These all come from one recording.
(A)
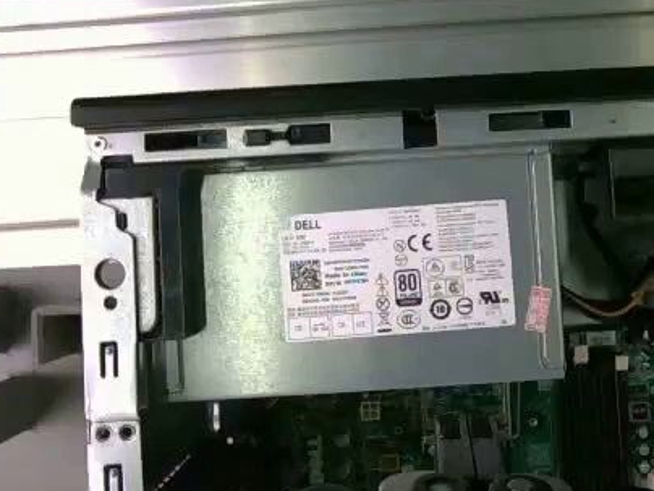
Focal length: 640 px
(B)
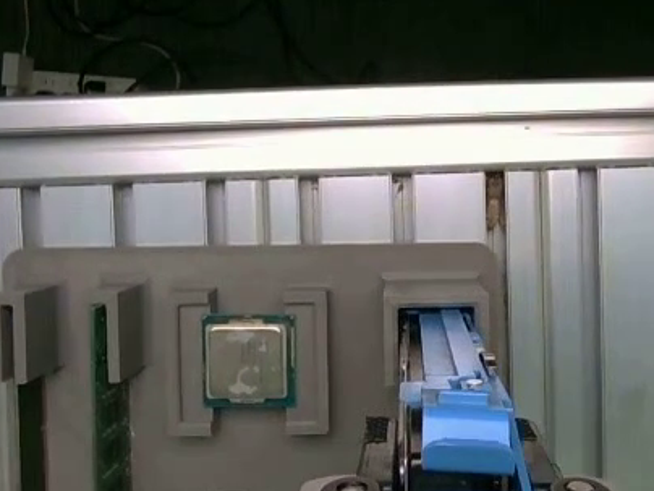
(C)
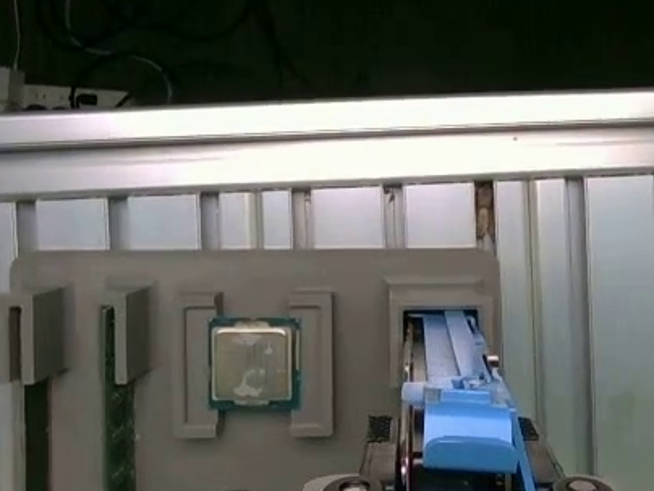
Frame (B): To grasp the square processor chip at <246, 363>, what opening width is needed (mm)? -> 36 mm
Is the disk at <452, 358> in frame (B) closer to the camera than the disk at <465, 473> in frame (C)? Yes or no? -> No
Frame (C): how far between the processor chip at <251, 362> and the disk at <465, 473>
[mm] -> 154 mm
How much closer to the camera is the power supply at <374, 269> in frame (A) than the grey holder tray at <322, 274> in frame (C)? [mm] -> 55 mm
